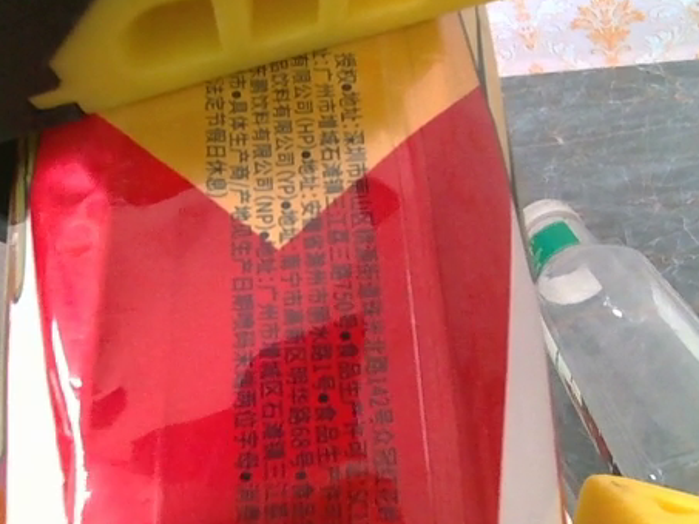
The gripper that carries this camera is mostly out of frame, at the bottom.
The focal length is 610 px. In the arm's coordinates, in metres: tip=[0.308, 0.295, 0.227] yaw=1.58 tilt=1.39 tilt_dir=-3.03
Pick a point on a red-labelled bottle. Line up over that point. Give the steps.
Red-labelled bottle: pixel (273, 423)
Spot straight below the gripper: (311, 503)
Offset right in the picture: about 0.012 m (measured parallel to the ground, though from here the point appears left of the landing spot)
Offset up in the picture: about -0.011 m (measured parallel to the ground, though from here the point appears above the landing spot)
Picture right, in the arm's axes = (cos(yaw), sin(yaw)) = (cos(1.58), sin(1.58)) = (-0.009, 1.000)
Picture up, in the arm's axes = (-sin(yaw), cos(yaw)) = (-1.000, -0.009)
Move = offset right * picture right + offset up * picture up = 0.012 * (-0.009, 1.000) + (-0.011) * (-1.000, -0.009) = (0.011, 0.012) m
New position = tip + move = (0.308, 0.295) + (0.011, 0.012) = (0.319, 0.307) m
Length of the move = sqrt(0.011^2 + 0.012^2) = 0.016 m
Lined up already (within 0.02 m)? 0.016 < 0.02, so yes
